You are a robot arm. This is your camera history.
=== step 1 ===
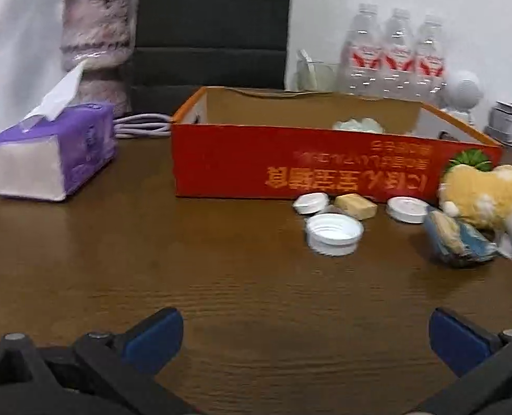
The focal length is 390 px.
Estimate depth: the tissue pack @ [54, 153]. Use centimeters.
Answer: 32.9 cm
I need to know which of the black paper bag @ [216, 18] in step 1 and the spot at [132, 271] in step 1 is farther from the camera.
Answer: the black paper bag @ [216, 18] in step 1
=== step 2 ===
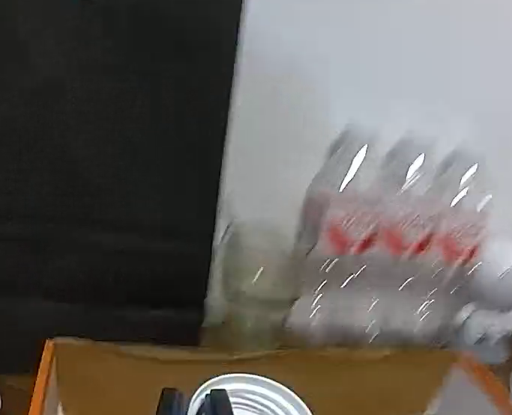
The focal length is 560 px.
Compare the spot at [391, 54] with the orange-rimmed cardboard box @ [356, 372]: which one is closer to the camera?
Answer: the orange-rimmed cardboard box @ [356, 372]
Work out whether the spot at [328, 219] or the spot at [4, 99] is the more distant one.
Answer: the spot at [328, 219]
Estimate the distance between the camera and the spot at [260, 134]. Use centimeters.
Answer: 54.1 cm
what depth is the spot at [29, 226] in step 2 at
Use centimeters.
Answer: 40.7 cm
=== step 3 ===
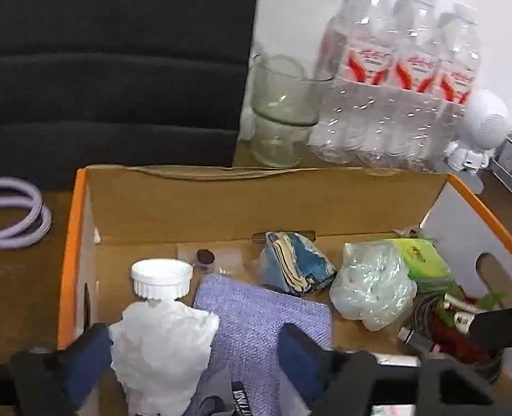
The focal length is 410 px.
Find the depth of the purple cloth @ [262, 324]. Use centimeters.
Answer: 26.4 cm
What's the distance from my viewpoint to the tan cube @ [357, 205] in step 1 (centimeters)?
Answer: 33.9 cm
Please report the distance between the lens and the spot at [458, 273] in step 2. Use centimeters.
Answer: 57.0 cm
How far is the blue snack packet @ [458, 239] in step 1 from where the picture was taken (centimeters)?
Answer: 26.2 cm
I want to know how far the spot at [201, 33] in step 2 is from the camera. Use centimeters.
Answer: 40.1 cm
